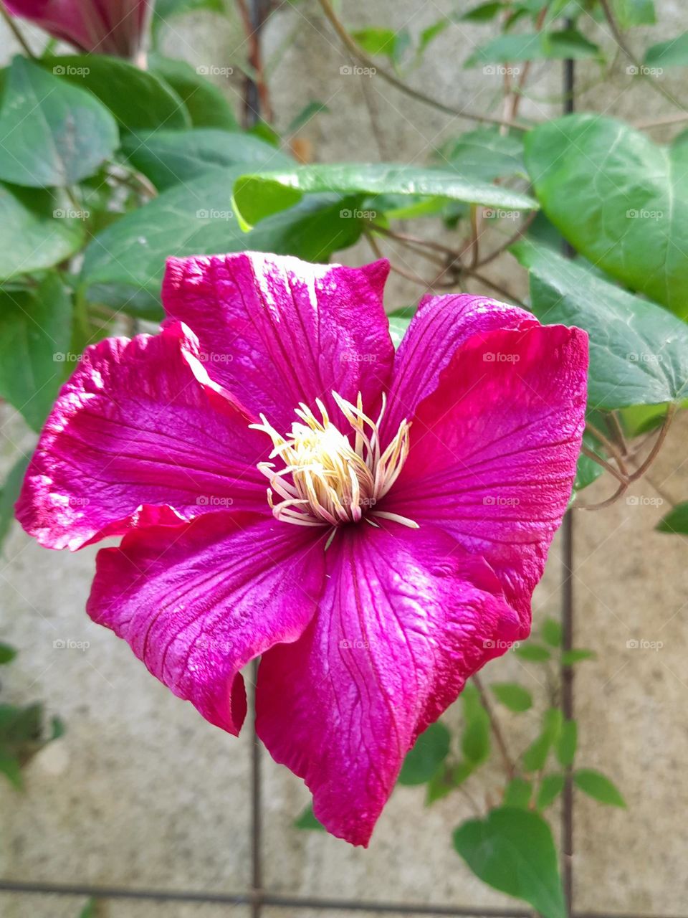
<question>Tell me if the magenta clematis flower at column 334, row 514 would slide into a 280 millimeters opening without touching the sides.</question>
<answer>yes</answer>
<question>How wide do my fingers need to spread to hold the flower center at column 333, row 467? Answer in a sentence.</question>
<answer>To fit around the flower center at column 333, row 467, the fingers should spread 34 millimeters.</answer>
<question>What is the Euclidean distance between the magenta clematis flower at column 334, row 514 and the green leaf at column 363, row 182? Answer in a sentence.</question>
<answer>The direct distance between the magenta clematis flower at column 334, row 514 and the green leaf at column 363, row 182 works out to 81 millimeters.</answer>
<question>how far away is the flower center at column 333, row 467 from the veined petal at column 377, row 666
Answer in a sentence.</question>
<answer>Measured in 3D, the distance from the veined petal at column 377, row 666 to the flower center at column 333, row 467 is 54 millimeters.</answer>
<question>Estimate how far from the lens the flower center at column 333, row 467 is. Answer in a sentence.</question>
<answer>The z-distance from the camera to the flower center at column 333, row 467 is 271 millimeters.</answer>
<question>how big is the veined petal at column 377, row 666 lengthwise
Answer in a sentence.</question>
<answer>The span of the veined petal at column 377, row 666 along its longest direction is 64 millimeters.</answer>
